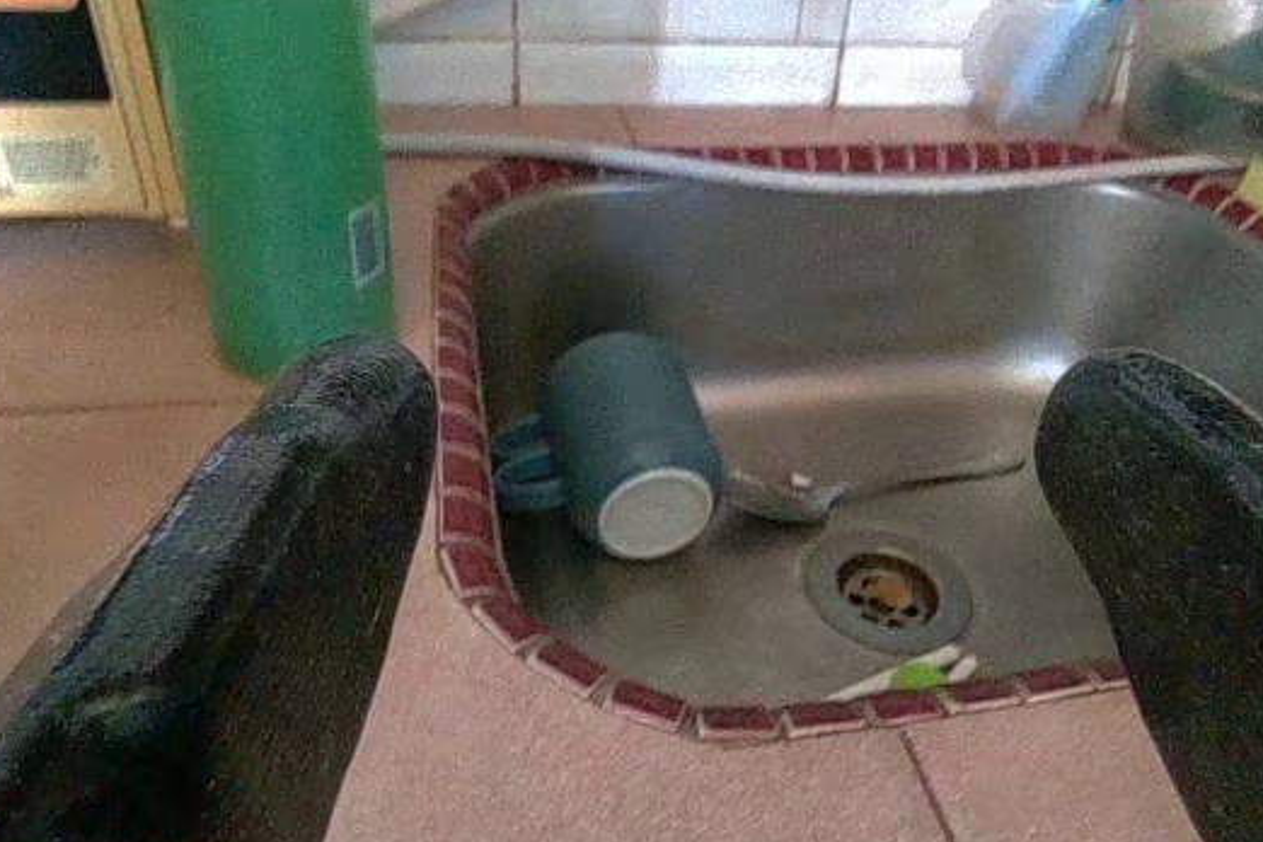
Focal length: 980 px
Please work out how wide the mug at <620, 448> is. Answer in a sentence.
The mug at <620, 448> is roughly 9.8 centimeters across.

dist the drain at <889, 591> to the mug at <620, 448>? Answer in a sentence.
A string stretched from the drain at <889, 591> to the mug at <620, 448> would measure 15.5 centimeters.

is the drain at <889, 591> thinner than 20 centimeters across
yep

